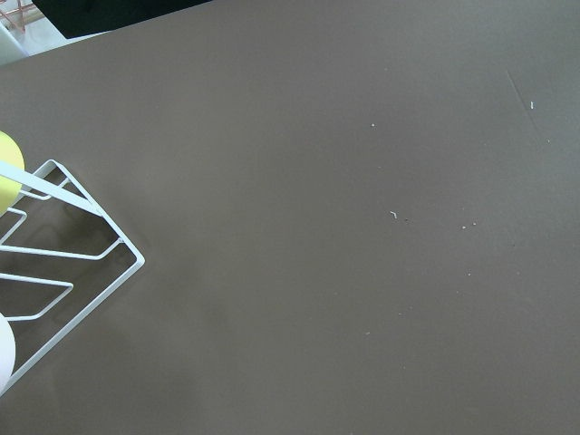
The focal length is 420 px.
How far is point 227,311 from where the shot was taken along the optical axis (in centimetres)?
37.4

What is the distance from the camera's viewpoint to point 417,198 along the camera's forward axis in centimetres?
38.2

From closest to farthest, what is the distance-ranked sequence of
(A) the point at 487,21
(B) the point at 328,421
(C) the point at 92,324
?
(B) the point at 328,421
(C) the point at 92,324
(A) the point at 487,21

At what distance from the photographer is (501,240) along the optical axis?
1.213 ft

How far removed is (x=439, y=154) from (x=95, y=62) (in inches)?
13.85

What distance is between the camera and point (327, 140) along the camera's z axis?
39.7cm

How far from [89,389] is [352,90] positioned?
36.3 cm

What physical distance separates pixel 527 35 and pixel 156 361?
460 mm

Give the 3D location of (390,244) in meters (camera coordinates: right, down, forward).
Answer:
(0.089, 0.022, 0.376)

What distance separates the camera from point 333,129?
0.40m

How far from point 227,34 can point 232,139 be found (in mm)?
111

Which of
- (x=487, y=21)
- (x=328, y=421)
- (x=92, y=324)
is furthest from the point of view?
(x=487, y=21)

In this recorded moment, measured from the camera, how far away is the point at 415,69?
405 millimetres

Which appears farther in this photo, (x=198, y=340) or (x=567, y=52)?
(x=567, y=52)

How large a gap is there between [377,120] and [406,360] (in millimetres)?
218

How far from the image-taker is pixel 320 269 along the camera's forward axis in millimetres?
375

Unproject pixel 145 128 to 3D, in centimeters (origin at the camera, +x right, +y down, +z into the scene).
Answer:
(-14.1, -9.0, 41.1)

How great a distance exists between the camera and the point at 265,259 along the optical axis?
380mm

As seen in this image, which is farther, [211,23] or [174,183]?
[211,23]

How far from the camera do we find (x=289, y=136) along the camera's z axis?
40.0 cm

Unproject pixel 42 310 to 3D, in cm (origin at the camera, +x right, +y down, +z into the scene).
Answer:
(-22.5, 8.2, 38.0)

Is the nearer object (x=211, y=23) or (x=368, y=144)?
(x=368, y=144)
